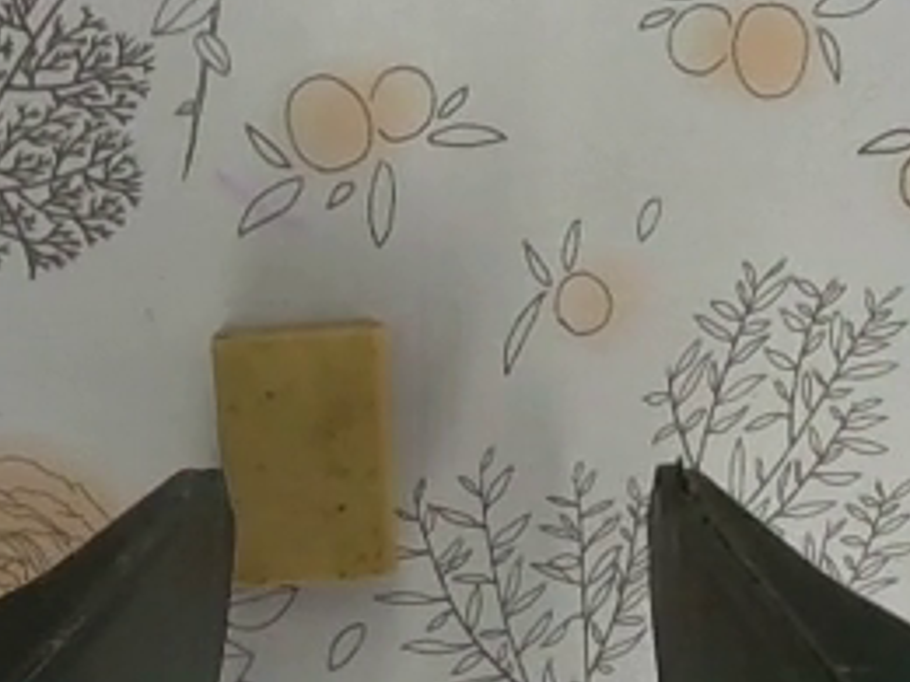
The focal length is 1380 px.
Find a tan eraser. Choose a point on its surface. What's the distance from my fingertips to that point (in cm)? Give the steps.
Where the fingertips would meet: pixel (436, 500), depth ≈ 14.9 cm
Tan eraser: pixel (302, 421), depth ≈ 17.3 cm
Forward = object depth − fingertip depth = 17.3 − 14.9 = 2.4 cm
Right of the fingertips ≈ -1.7 cm
Down from the fingertips ≈ -0.7 cm
Total distance = √(forward² + right² + down²) = √(2.4² + (-1.7)² + (-0.7)²) = 3.0 cm
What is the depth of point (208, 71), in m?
0.179
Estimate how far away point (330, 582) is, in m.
0.176
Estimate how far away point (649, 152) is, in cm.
18.7
